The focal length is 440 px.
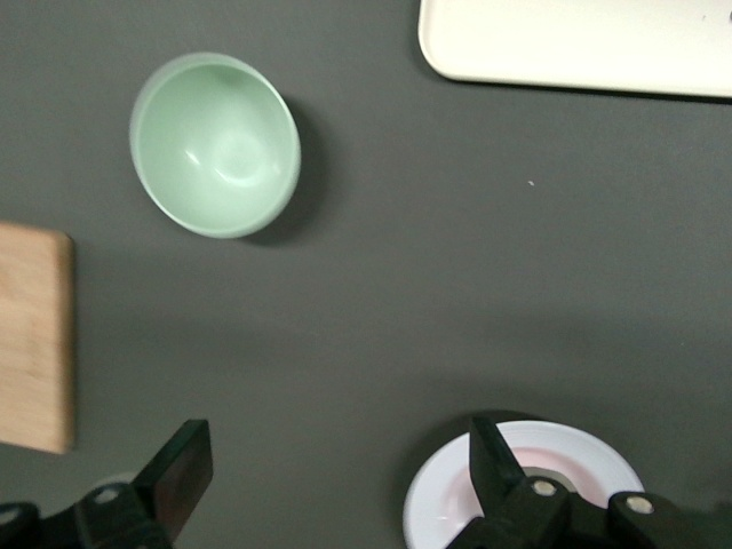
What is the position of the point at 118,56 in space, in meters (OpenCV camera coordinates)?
(-0.223, -0.198, 0.391)

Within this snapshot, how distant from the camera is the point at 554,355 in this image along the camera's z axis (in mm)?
406

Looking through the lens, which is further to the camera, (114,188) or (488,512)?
(114,188)

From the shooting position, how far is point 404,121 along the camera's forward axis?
1.234ft

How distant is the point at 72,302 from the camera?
44.6 cm

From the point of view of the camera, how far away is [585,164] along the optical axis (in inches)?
14.52

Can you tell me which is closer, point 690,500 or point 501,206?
point 501,206

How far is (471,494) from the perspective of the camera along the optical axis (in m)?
0.44

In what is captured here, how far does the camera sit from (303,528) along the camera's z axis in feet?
1.56

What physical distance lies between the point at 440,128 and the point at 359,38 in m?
0.10

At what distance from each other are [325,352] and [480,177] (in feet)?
0.71

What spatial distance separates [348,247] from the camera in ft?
1.33

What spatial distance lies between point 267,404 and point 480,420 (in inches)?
13.56

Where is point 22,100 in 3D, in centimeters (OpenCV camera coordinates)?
(-32.2, -16.6, 40.8)

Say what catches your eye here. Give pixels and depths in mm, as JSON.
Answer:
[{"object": "plate", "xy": [459, 503], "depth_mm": 442}]

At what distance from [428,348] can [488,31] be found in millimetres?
274

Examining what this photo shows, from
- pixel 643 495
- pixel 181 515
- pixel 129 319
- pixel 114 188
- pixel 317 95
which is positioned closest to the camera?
pixel 643 495

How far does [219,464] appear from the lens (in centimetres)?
47.0
